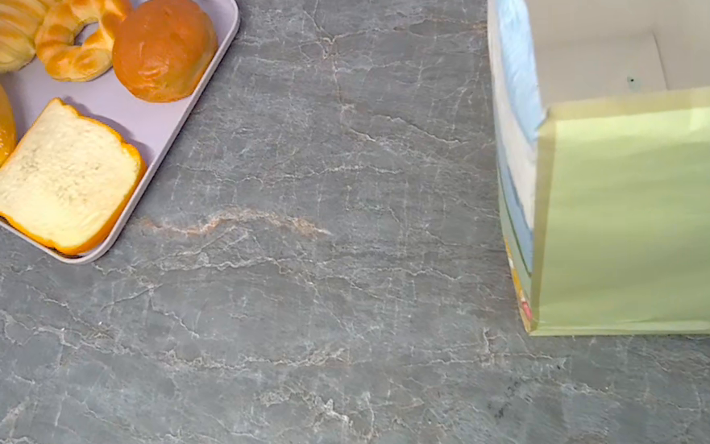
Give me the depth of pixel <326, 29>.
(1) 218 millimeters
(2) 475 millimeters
2
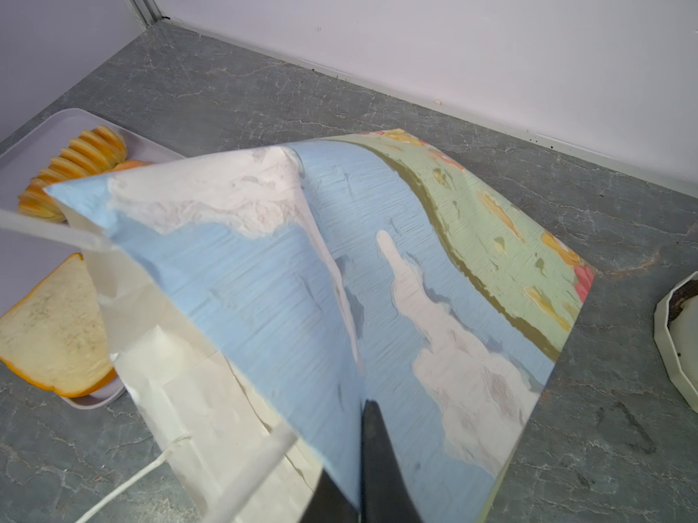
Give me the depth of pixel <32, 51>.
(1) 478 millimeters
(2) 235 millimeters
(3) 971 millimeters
1
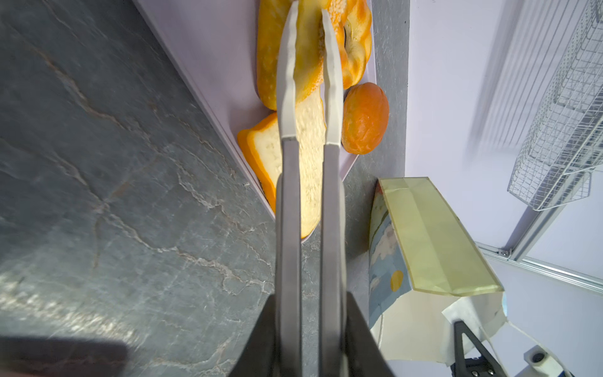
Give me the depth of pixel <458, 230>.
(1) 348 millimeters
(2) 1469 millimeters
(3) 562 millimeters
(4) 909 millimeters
1
